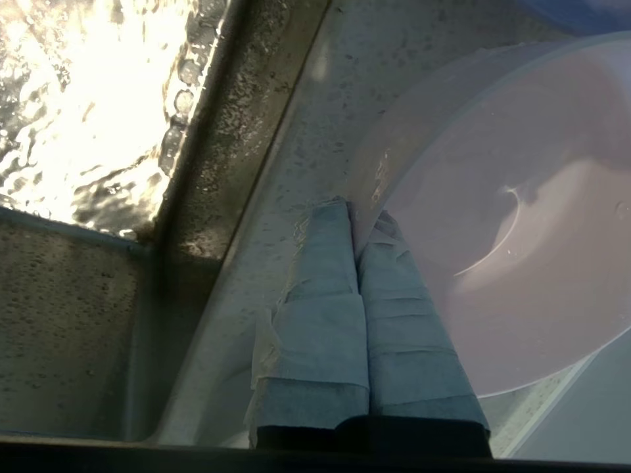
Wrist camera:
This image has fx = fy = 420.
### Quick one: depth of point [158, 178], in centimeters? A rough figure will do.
38

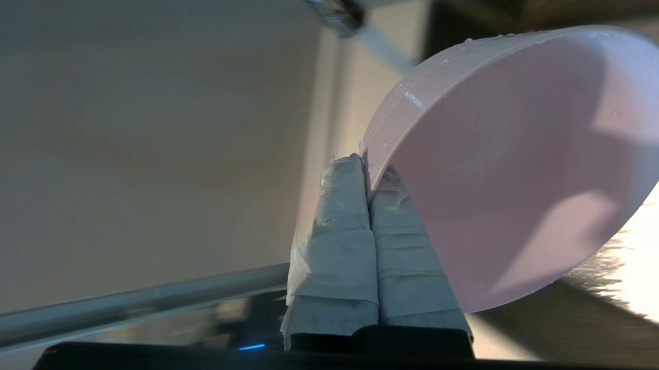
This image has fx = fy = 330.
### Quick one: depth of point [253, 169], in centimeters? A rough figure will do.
59

